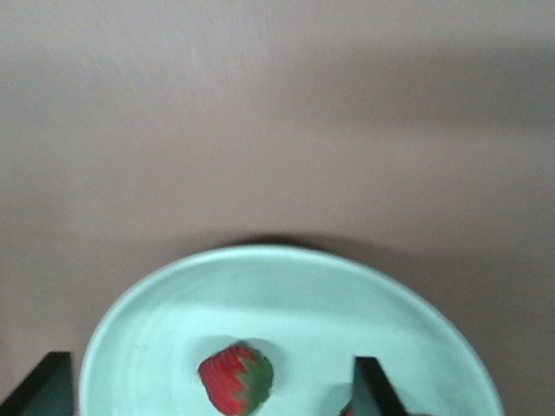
Picture-wise, does getting the plate at pixel (314, 309) to the small red strawberry at pixel (235, 377) require moving it down or up?
(A) up
(B) down
Answer: (B) down
To avoid the plate at pixel (314, 309), does the gripper go right or left?
(A) left
(B) right
Answer: (A) left
do the fingertips overshoot the plate at pixel (314, 309) when the gripper goes 0.086 metres forward?
(A) Yes
(B) No
Answer: (A) Yes
